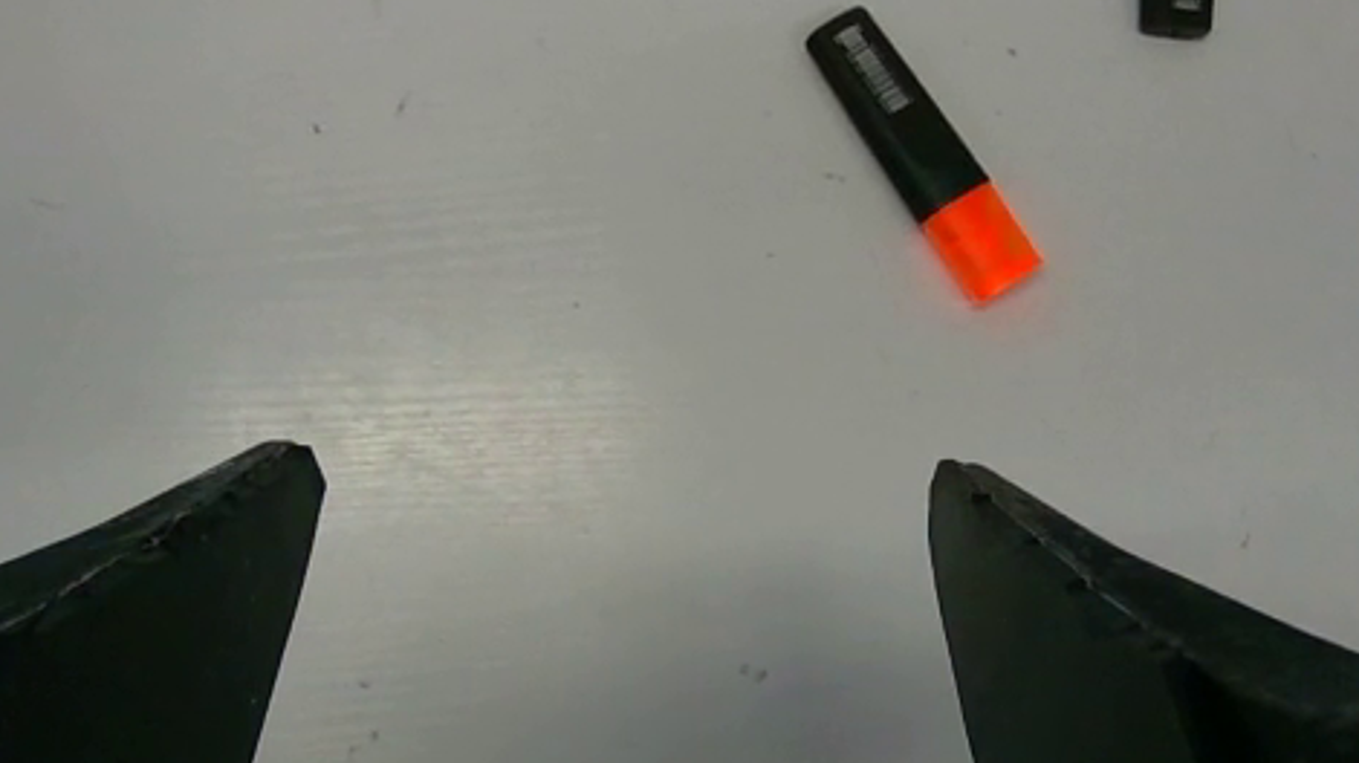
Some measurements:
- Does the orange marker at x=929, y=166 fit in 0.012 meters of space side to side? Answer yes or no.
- No.
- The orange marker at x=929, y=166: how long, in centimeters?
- Approximately 10.3 centimeters.
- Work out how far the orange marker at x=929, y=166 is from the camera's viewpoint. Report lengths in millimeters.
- Approximately 359 millimeters.
